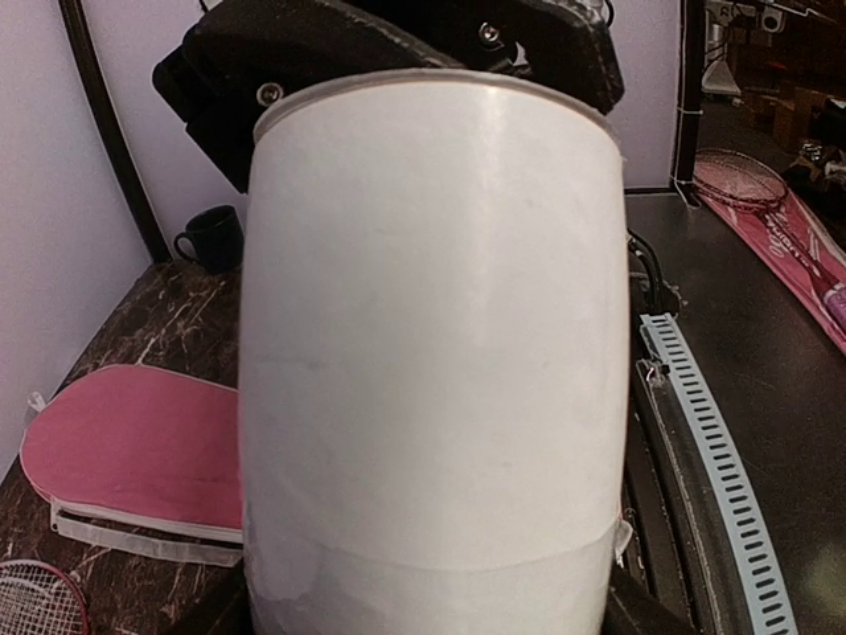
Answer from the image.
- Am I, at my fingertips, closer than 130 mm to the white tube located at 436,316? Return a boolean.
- True
